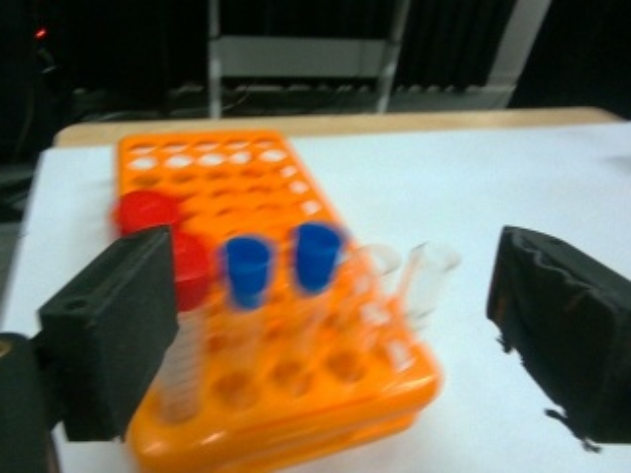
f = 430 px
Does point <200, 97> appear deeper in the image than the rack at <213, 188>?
yes

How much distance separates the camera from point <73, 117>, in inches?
around 67.6 in

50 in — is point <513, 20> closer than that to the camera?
no

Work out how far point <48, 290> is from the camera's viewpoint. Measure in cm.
around 24.7 cm

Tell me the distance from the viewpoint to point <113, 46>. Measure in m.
around 1.582 m

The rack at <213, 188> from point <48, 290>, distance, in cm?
around 11.6 cm

